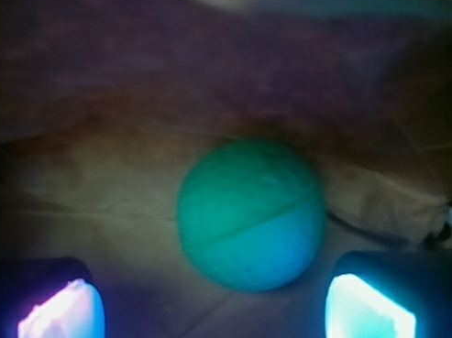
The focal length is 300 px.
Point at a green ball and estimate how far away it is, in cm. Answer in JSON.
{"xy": [251, 211], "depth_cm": 7.2}
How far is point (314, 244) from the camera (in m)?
0.076
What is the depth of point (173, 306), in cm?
8.7
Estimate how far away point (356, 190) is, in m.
0.085
